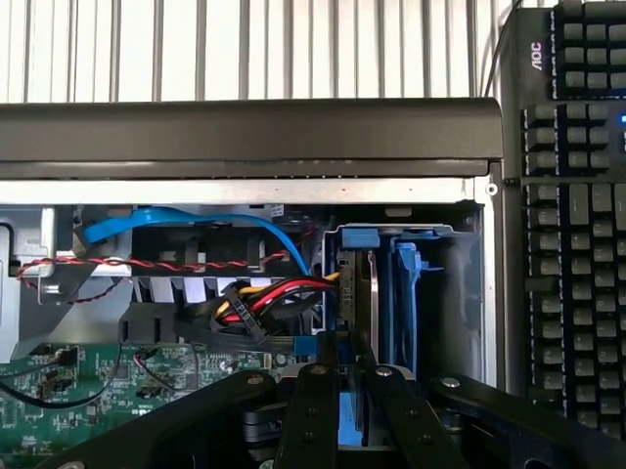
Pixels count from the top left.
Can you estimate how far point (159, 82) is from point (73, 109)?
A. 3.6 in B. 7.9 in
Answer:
B.
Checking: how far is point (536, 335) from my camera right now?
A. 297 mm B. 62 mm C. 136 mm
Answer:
A.
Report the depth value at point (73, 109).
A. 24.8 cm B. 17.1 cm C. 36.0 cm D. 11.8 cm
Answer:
B.
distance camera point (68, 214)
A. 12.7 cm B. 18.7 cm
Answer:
B.
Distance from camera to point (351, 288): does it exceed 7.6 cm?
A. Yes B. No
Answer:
A.
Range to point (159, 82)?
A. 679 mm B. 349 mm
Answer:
B.
